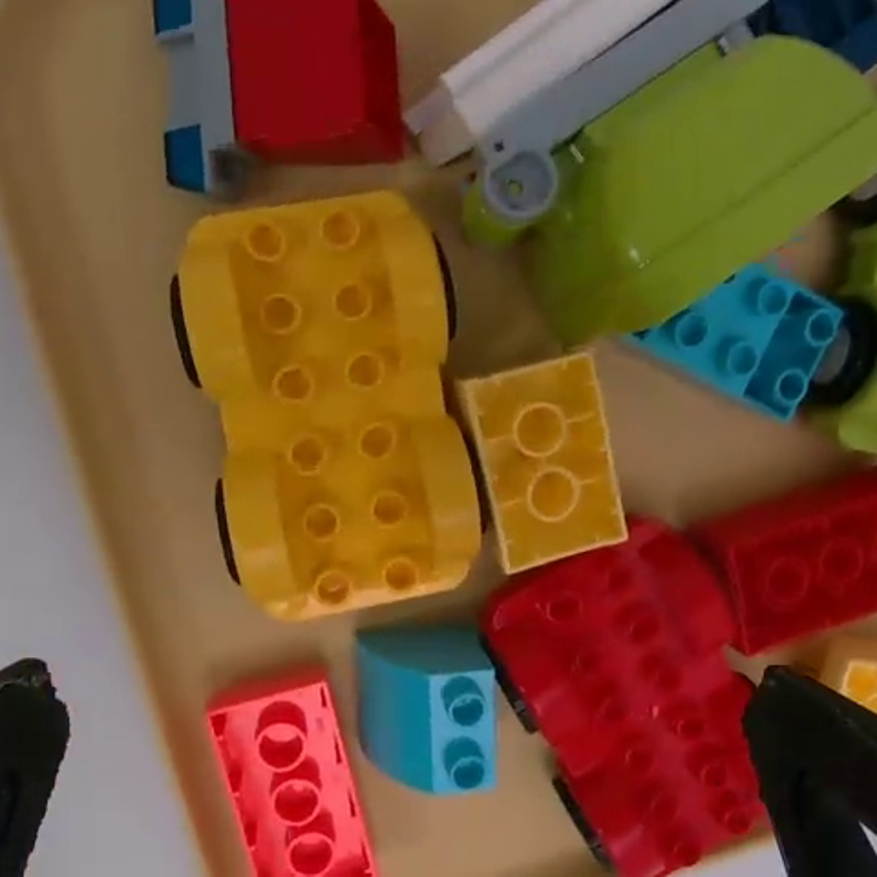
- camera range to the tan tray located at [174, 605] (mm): 186
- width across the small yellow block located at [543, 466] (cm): 3.1
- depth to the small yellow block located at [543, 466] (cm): 17.0
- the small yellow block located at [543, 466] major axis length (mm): 47
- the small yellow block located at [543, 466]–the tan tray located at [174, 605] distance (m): 0.101
